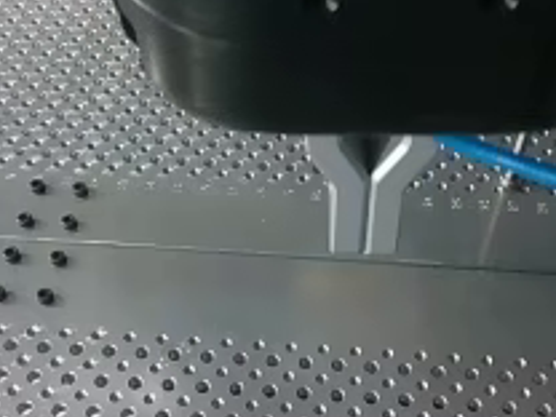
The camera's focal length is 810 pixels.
Under 10 inches from the camera, the spot at (434,359)? Answer in JSON.

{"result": false}

I want to know how far the spot at (252,239) is from the camera. [inches] Roughly is fine. Answer in JSON.

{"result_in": 22}

Which one is more distant from the lens: the spot at (102,348) or the spot at (124,153)? Answer in JSON.

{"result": "spot at (124,153)"}

